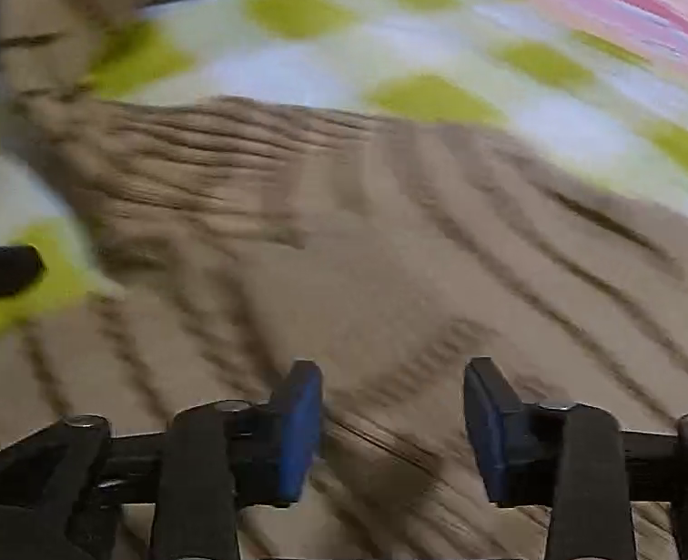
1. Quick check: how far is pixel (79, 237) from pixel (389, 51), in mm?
around 218 millimeters
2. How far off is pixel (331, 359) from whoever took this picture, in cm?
around 20.6 centimeters
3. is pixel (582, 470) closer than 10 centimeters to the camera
yes
